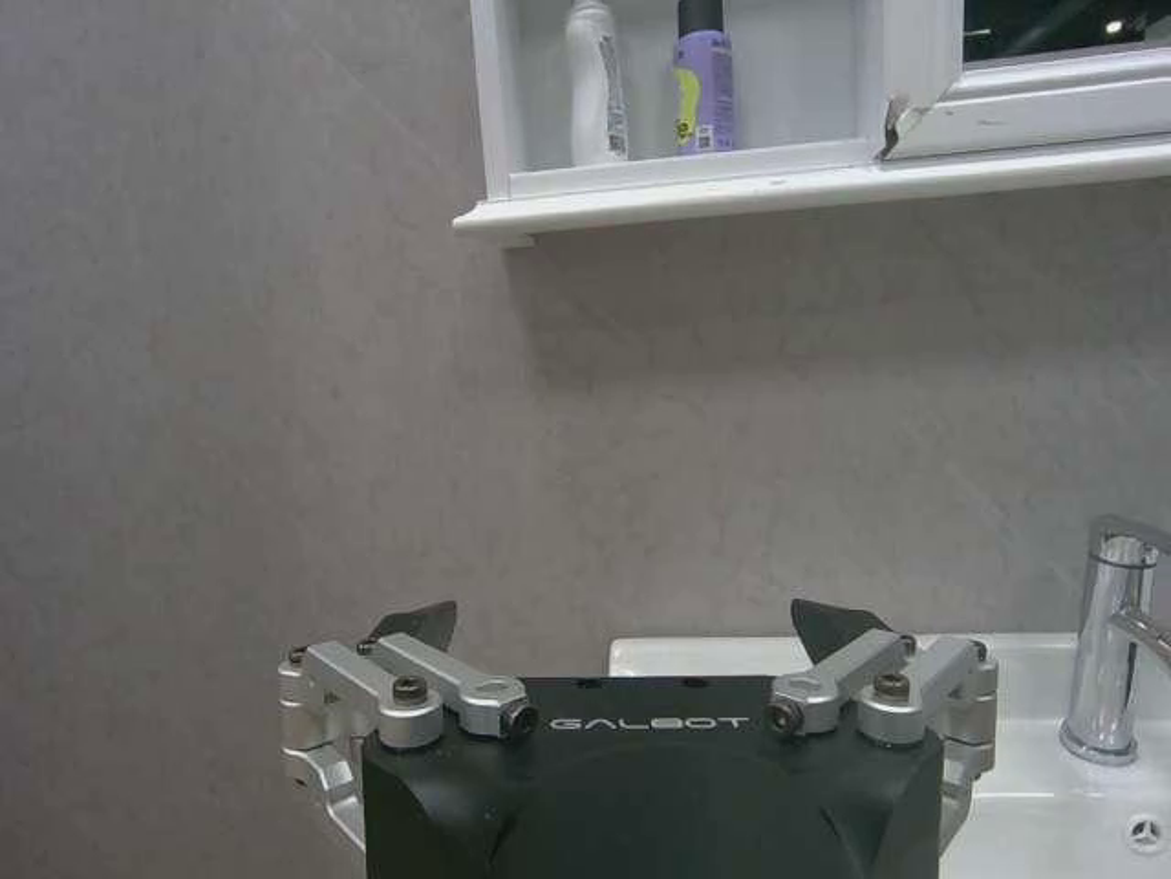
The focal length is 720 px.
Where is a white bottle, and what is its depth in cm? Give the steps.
Position in the image: (595, 83)
Endpoints: (571, 83), (620, 81)
Apparent size = √((620 − 571)² + (83 − 81)²) = 49 px
Real size ≈ 3.6 cm
Distance = focal length × real size / apparent size = 720 × 3.6 / 49 = 52.9 cm
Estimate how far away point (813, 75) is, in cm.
54.8
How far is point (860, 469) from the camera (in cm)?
60.2
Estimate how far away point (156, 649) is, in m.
0.72
